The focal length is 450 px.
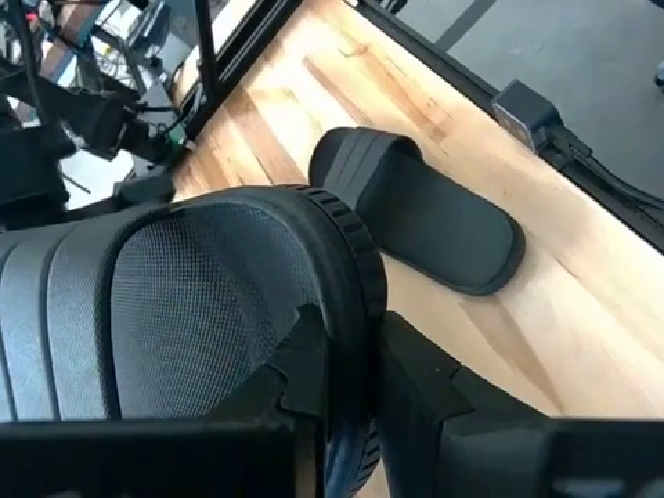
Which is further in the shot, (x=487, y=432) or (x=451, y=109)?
(x=451, y=109)

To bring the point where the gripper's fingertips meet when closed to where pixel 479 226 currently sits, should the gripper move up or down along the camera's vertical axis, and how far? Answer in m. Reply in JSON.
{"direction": "up", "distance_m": 0.039}

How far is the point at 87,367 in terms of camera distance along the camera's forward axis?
121mm

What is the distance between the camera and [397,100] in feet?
1.64

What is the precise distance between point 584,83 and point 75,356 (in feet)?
4.63

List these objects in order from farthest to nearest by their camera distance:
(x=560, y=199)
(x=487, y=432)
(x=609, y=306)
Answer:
(x=560, y=199), (x=609, y=306), (x=487, y=432)

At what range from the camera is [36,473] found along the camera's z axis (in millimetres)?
35

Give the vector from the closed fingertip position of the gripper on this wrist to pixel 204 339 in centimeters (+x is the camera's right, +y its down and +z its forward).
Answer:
(-3.9, 0.3, 0.6)

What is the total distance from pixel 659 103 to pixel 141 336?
4.437 ft

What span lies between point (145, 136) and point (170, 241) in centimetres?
65.7

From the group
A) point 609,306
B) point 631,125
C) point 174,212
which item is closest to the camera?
point 174,212

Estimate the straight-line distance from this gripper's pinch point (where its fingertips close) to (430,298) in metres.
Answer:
0.31

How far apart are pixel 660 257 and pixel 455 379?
0.32m

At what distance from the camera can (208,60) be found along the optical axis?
65.2cm

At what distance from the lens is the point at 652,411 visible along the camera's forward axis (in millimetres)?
297

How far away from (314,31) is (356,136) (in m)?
0.26

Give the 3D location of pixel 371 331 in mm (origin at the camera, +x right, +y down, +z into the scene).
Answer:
(9, 18, 98)

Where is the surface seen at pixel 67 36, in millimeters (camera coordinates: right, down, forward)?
(-866, -694, 1426)

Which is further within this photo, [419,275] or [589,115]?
[589,115]

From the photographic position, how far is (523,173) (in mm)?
391

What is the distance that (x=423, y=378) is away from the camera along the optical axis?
0.07 metres

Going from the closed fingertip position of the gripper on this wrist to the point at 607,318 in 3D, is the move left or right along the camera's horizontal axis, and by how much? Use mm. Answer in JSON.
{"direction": "right", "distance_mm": 191}

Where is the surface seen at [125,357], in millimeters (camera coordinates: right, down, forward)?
(-57, 30, 120)

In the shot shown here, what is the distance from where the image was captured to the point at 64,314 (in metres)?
0.12

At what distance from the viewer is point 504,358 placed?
0.36 meters

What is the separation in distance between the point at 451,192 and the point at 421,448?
34.9 centimetres

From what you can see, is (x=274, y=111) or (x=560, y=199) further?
(x=274, y=111)
